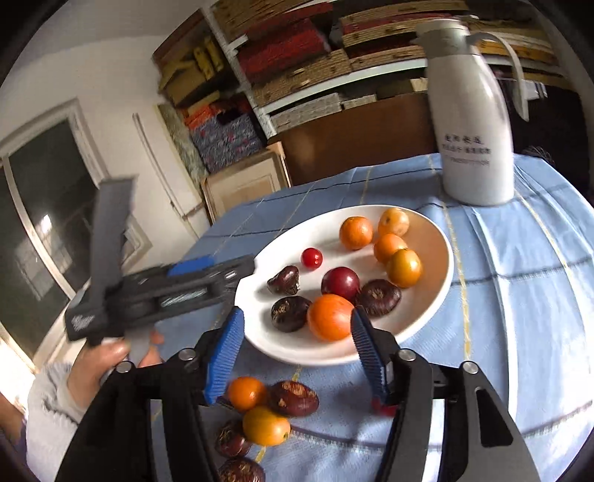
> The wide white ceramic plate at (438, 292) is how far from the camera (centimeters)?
About 16.2 centimeters.
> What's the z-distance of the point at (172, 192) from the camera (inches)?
About 50.9 inches.
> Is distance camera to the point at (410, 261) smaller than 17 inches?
Yep.
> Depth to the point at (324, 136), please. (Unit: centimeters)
About 104.8 centimeters.
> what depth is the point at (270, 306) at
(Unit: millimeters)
About 276 millimeters.
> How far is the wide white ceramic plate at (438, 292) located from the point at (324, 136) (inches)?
About 42.7 inches.
